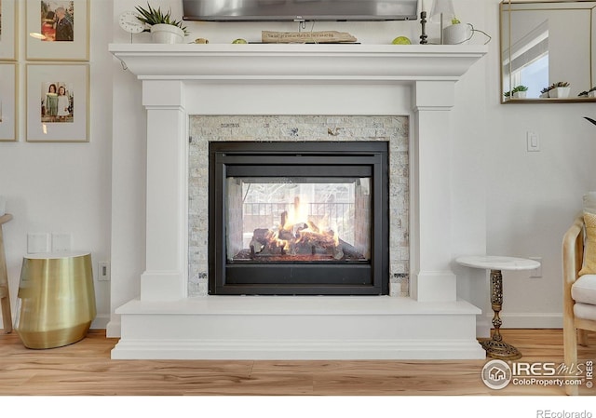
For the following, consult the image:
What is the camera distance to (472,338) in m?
1.92

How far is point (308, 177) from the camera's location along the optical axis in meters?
2.26

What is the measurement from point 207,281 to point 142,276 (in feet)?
1.09

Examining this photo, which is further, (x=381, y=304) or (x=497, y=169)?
(x=497, y=169)

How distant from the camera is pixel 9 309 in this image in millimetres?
2287

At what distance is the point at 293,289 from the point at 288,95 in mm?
1038

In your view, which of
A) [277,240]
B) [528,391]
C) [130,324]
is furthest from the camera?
[277,240]

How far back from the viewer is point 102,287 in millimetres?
2381

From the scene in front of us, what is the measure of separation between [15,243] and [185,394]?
60.0 inches

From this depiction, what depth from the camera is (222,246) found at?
221cm

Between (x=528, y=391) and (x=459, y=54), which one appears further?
(x=459, y=54)

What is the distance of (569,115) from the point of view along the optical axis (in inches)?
93.2

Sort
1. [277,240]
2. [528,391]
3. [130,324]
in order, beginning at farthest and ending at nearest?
[277,240] → [130,324] → [528,391]

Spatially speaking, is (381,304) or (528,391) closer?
(528,391)

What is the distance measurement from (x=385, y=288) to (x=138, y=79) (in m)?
1.72

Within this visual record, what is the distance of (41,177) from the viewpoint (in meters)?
2.35

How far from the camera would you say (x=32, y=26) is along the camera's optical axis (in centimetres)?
235

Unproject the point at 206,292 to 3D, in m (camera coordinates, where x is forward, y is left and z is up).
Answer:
(2.21, 0.49, -0.45)

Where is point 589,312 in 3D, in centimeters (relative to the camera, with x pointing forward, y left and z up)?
(151, -107, -38)

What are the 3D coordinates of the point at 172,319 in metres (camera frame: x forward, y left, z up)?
(1.93, 0.59, -0.52)

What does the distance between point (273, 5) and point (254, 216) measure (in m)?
1.13

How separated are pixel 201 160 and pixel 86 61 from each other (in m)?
0.91

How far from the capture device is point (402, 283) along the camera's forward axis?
2.21 m
